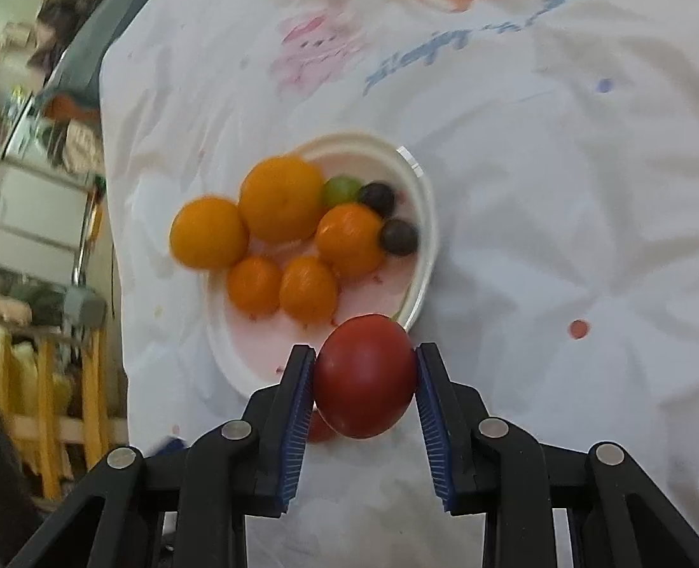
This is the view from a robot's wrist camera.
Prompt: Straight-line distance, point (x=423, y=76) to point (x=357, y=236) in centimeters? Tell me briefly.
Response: Approximately 13.0 cm.

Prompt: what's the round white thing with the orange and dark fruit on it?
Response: It's a plate.

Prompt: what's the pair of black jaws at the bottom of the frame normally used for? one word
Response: gripping

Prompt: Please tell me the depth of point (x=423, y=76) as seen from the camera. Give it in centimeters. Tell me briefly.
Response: 24.6 cm, roughly.

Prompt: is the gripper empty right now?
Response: no, it's holding something

